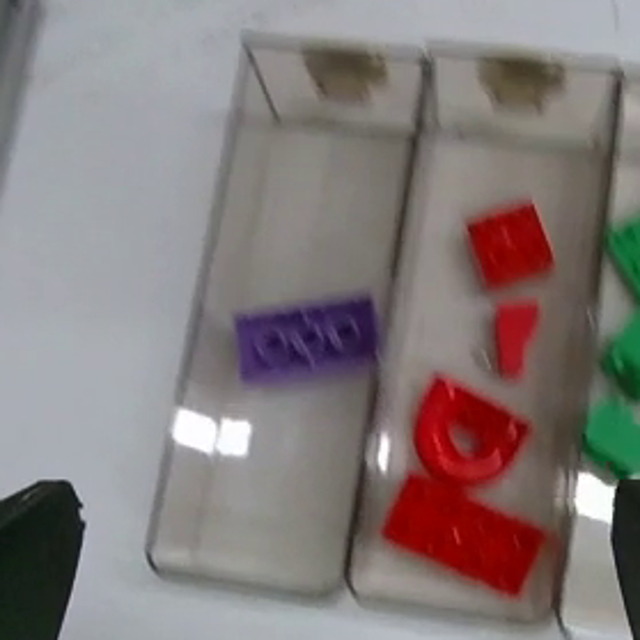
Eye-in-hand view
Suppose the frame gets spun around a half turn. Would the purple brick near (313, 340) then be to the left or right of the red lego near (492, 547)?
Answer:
right
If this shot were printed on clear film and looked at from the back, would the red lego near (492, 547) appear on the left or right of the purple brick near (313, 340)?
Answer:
left
